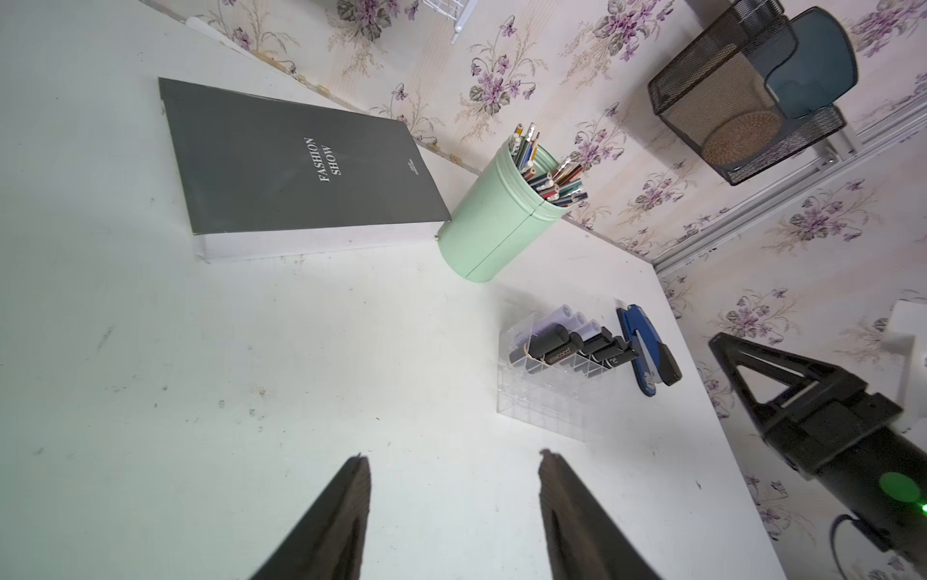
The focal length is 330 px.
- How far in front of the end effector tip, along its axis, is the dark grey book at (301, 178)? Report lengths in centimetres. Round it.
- approx. 28 cm
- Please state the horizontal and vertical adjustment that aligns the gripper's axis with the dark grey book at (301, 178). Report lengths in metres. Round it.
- 0.16 m to the left, 0.03 m up
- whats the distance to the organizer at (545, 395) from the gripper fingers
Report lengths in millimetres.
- approx. 353 mm
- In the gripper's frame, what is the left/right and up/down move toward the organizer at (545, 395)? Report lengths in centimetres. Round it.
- 11 cm to the right, 22 cm down
